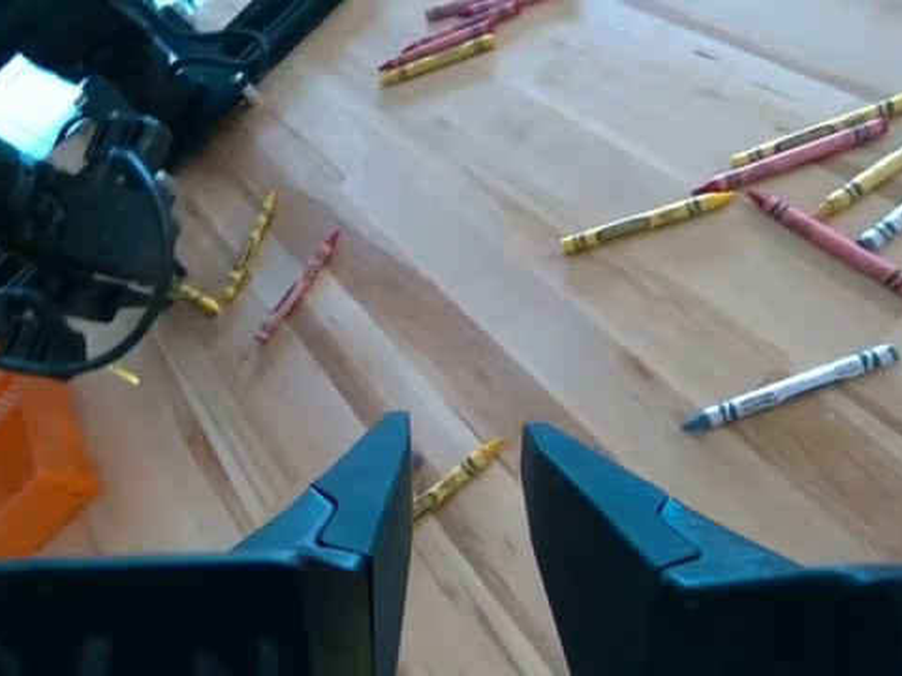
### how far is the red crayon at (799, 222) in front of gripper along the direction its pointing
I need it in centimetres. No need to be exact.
20 cm in the pointing direction.

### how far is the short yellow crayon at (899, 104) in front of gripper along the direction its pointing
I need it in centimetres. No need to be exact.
22 cm in the pointing direction.

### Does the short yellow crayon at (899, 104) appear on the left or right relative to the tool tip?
Right, judging by the image.

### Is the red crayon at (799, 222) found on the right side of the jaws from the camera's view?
yes

